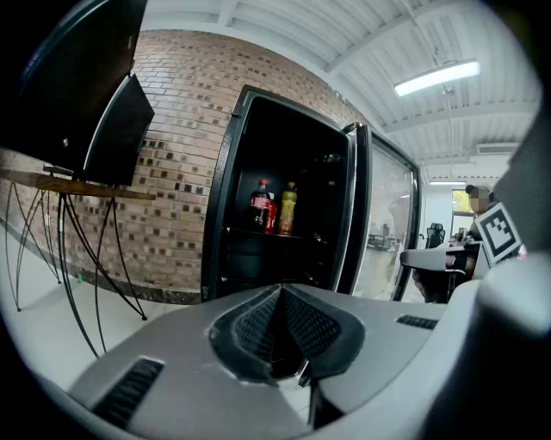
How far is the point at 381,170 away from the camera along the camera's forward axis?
379 millimetres

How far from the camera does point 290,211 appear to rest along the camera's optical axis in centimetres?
54.1

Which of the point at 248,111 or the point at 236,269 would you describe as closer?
the point at 248,111

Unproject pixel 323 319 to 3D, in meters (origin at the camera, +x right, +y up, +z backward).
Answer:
(0.027, -0.060, -0.063)

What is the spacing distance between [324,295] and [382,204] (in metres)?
0.48

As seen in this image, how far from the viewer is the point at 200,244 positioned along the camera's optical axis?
30.43 inches

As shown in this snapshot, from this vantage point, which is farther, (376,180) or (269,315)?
(376,180)

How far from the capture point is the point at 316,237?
1.498 feet

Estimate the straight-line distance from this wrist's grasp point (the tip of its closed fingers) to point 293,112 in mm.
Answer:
411

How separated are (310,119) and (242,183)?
14.47 inches

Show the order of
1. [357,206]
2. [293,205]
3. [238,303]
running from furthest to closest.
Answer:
[293,205], [357,206], [238,303]

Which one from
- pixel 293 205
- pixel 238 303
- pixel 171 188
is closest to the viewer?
pixel 238 303

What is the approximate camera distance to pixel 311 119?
0.33 metres

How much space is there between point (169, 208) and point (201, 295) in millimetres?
708

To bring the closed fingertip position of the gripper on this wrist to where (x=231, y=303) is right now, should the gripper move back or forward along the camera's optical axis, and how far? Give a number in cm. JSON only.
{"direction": "back", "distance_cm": 3.6}

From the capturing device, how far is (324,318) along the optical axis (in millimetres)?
62

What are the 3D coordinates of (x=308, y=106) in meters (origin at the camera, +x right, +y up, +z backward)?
(0.312, 1.144, -1.062)

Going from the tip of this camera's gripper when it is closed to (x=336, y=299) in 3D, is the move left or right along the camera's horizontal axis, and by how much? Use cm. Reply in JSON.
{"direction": "right", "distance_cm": 3.2}

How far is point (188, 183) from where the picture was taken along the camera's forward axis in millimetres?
724

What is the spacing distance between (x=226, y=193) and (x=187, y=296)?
890mm

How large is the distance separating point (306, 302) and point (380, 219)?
0.49 m

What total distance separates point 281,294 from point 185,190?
0.89 m

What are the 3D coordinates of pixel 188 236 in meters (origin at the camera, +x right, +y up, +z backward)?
(-0.581, -0.122, -0.738)

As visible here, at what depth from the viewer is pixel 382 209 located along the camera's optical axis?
403 mm

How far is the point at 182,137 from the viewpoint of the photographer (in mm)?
674

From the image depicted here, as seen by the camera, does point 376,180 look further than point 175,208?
No

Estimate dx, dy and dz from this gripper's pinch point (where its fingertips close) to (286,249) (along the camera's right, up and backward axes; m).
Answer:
(0.033, -0.105, -0.524)
